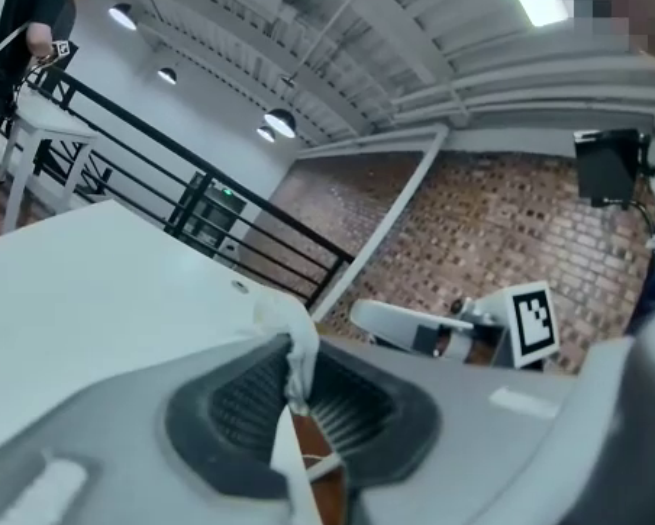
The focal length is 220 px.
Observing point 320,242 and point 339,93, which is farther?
point 339,93

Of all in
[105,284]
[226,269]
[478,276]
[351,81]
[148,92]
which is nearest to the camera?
[105,284]

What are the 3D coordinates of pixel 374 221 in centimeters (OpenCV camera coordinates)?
(50.3, -42.5, 229.2)

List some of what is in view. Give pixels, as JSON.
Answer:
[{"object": "white tissue", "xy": [300, 350]}]

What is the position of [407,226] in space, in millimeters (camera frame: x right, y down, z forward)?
(698, -291, 1866)

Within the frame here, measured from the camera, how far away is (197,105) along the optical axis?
361.7 centimetres

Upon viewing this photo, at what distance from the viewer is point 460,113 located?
1.639 metres

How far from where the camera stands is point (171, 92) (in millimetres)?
3224

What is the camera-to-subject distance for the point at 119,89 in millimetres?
2517

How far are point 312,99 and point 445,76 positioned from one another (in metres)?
2.772

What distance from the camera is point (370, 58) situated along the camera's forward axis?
184.6 cm

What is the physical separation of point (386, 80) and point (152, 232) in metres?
2.804

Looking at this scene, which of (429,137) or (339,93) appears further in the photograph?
(339,93)

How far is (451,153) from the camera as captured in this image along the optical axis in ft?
5.798

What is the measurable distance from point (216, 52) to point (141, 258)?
5267mm

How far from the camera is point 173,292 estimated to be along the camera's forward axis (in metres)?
0.412

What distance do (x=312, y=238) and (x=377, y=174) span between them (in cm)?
136.0

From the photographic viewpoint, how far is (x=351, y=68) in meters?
2.155
